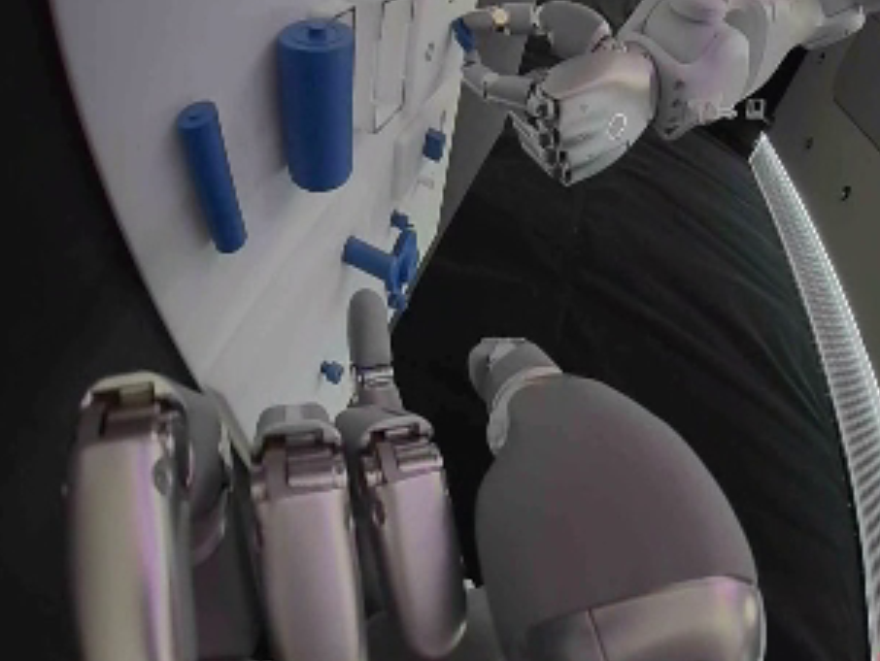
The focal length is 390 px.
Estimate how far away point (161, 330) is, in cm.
13.0
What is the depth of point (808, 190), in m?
1.91
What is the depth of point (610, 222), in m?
1.50
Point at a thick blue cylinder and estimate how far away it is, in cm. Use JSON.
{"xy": [313, 59], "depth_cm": 12.8}
